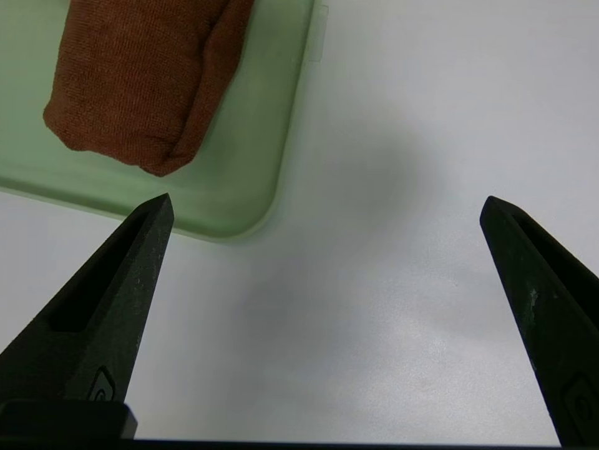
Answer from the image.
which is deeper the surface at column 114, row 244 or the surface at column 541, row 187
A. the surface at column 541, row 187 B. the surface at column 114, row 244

A

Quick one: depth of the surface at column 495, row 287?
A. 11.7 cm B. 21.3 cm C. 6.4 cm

B

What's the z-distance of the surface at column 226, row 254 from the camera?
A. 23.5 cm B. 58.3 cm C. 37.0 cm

A

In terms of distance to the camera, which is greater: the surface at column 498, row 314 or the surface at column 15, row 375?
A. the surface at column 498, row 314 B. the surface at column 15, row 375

A

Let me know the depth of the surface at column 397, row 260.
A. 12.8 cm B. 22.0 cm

B

